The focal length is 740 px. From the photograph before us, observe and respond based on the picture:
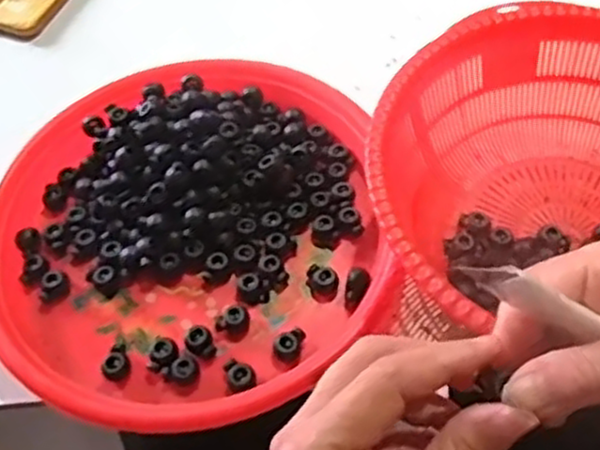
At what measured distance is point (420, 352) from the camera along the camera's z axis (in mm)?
260

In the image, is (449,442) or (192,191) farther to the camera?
(192,191)

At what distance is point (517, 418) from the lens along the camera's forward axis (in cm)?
25.0

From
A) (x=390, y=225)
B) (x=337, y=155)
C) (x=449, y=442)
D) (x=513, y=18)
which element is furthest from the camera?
(x=337, y=155)

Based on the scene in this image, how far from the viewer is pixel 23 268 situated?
0.455 meters

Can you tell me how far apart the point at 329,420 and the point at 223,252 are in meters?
0.206

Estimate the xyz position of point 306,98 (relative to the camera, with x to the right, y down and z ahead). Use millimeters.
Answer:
(5, -88, 508)

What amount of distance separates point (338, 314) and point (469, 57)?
17.2 centimetres

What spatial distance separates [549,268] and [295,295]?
19.4 centimetres

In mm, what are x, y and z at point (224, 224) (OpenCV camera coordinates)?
(-45, -1, 452)

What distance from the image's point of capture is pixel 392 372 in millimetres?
257

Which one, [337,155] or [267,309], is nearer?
[267,309]

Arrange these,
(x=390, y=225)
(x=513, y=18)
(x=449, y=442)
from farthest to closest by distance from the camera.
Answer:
(x=513, y=18) > (x=390, y=225) > (x=449, y=442)

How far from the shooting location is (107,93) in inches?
20.23

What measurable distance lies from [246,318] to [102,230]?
110 mm

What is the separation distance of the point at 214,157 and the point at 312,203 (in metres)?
0.067

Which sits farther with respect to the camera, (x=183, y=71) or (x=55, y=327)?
(x=183, y=71)

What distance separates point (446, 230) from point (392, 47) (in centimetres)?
17.5

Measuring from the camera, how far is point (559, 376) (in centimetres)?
25.4

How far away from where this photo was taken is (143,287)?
0.451 metres

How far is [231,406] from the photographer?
40.1 cm

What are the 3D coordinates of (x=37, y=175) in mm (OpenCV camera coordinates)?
(-171, -33, 491)

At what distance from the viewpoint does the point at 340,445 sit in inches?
9.89
